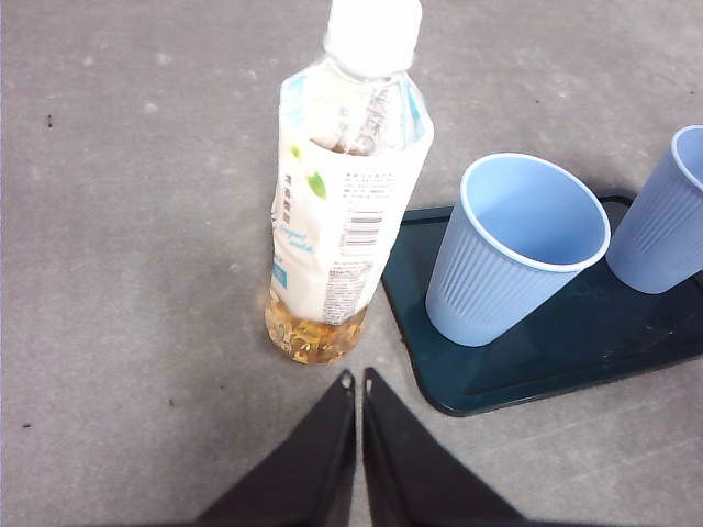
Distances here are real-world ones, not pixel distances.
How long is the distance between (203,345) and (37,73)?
0.298 meters

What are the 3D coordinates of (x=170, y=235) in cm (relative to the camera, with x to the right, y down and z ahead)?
(-13.2, -2.0, 34.9)

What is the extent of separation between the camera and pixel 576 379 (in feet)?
1.083

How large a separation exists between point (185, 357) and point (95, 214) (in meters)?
0.129

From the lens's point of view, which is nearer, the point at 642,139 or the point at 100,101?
the point at 100,101

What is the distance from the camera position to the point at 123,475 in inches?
10.14

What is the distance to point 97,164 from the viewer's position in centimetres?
37.4

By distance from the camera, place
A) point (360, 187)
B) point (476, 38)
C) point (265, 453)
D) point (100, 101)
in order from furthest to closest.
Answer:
point (476, 38)
point (100, 101)
point (265, 453)
point (360, 187)

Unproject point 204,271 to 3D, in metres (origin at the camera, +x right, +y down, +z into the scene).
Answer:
(-0.104, 0.005, 0.337)

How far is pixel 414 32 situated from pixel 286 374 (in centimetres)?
21.2

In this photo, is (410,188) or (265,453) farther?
(265,453)

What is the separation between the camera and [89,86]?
423 mm

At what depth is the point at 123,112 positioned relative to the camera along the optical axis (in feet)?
1.351

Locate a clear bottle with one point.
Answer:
(346,198)

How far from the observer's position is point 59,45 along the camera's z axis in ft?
1.469

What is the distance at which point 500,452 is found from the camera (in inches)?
11.76

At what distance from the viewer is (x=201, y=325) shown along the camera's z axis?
314 millimetres

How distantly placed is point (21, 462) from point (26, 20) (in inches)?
16.18
